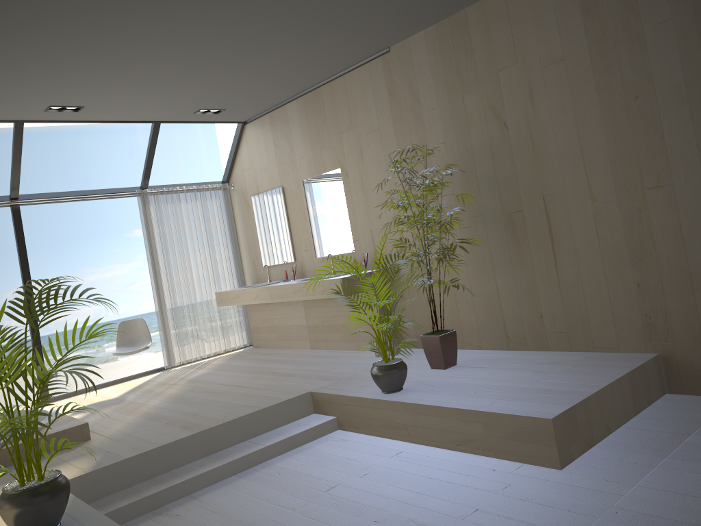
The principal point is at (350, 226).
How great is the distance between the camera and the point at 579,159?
4.26 m

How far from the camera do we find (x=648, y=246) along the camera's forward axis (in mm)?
3973

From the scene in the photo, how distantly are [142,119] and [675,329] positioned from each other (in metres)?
5.33

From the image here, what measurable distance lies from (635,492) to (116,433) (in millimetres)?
3426

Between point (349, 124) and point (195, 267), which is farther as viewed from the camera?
point (195, 267)

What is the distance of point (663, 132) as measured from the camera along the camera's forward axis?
3.83 meters

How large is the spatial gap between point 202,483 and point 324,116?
378 cm

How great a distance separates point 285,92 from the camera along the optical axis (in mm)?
6369

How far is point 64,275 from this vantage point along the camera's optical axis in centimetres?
1581

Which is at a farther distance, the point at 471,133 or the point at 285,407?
the point at 471,133

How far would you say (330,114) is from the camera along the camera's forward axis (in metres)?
6.20

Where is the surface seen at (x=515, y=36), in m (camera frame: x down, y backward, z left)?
(-1.42, -4.53, -1.23)

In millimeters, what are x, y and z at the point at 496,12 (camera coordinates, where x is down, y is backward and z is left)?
(-1633, -4626, -1116)

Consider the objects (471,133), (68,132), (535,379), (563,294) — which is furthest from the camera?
(68,132)

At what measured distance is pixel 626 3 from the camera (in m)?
3.91

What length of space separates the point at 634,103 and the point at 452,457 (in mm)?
2519

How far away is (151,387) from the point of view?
601 cm

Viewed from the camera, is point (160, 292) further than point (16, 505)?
Yes

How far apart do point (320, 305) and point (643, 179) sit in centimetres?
354

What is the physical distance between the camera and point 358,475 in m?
3.50

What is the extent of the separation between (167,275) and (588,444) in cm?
515

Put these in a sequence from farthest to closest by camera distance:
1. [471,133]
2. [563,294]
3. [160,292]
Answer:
[160,292]
[471,133]
[563,294]

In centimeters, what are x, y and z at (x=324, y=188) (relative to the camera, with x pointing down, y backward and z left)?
(-41, -641, 28)
